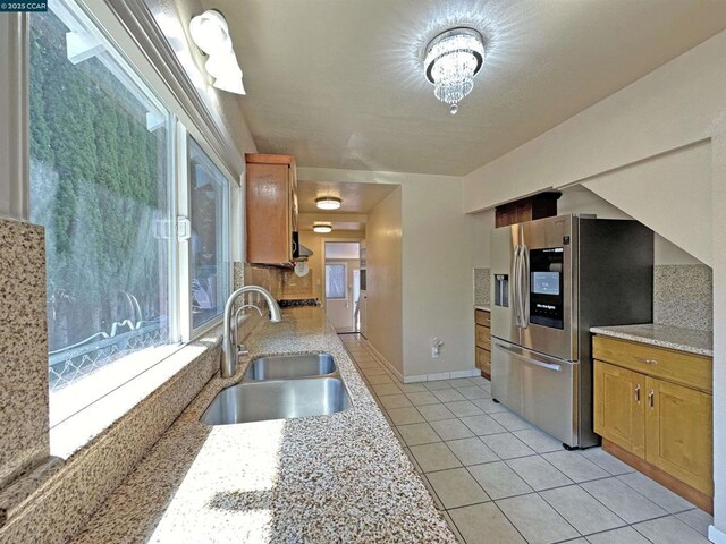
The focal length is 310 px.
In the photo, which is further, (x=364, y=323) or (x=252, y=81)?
(x=364, y=323)

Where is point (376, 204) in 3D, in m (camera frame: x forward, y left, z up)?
(4.73, -0.20, 1.03)

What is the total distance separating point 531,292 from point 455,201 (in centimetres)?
168

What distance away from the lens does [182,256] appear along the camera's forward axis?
52.8 inches

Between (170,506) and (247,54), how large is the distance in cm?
198

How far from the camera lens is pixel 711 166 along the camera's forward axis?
61.7 inches

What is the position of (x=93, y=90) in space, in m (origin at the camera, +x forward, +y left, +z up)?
(0.82, 0.71, 0.48)

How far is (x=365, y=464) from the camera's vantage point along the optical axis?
70 centimetres

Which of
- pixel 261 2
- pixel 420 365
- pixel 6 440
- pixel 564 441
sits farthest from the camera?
pixel 420 365

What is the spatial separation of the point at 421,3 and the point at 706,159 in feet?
5.62

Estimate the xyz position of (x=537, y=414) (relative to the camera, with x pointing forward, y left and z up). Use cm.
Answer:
(254, -143, -117)

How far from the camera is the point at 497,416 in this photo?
9.16 ft

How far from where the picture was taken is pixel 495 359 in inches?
122

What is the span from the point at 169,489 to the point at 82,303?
48 centimetres

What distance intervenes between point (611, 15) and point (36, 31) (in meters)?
2.11

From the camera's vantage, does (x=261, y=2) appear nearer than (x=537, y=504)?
Yes

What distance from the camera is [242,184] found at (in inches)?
91.0

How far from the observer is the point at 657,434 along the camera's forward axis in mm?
1843

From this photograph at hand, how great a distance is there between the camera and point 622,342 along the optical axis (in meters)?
2.05

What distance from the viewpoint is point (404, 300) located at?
3707mm

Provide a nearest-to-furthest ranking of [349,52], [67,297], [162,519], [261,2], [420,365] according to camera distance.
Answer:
[162,519]
[67,297]
[261,2]
[349,52]
[420,365]

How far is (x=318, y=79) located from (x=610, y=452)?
322cm

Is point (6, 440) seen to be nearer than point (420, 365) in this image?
Yes
